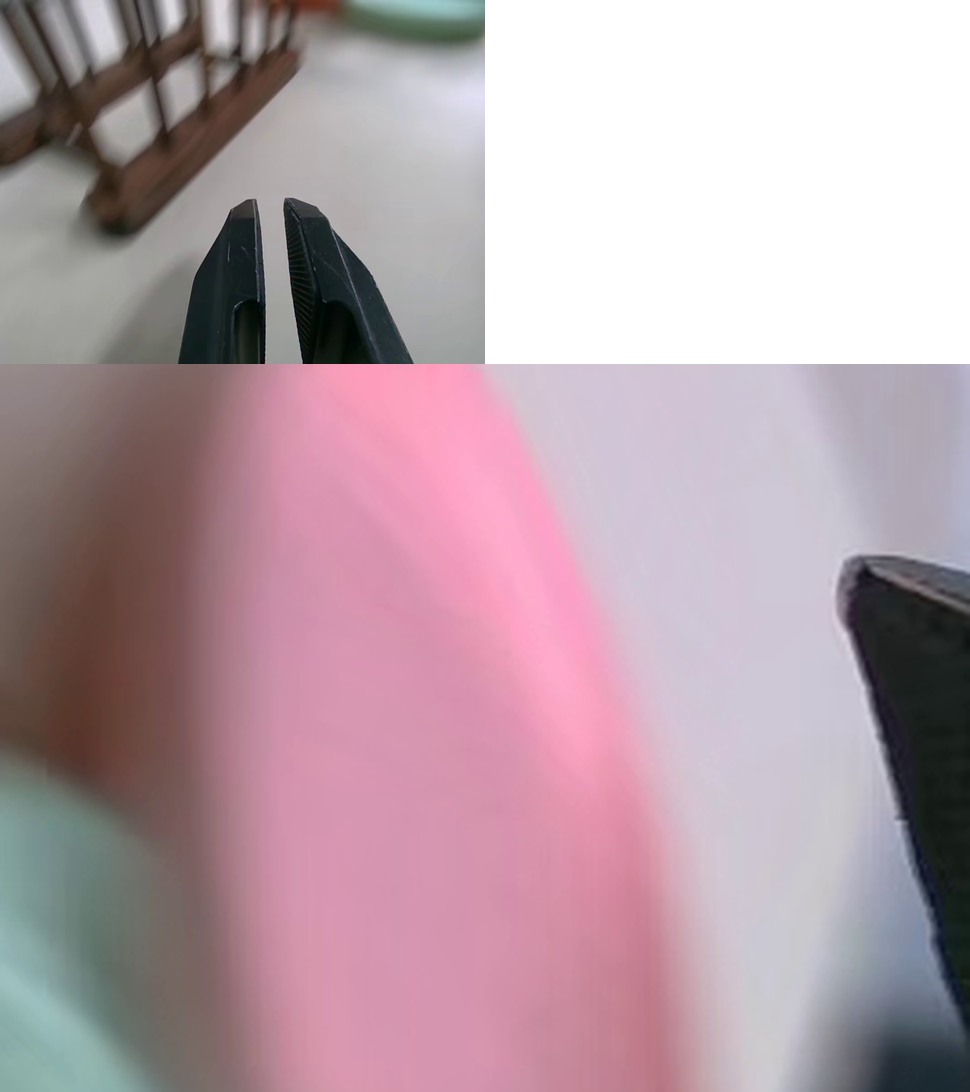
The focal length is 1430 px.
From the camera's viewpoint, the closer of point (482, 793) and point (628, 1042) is point (482, 793).
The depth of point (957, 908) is 0.098 m.
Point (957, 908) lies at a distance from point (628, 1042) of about 0.213 m.
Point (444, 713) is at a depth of 0.254 m.
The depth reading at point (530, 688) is 0.283 m.
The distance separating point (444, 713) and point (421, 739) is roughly 0.009 m.
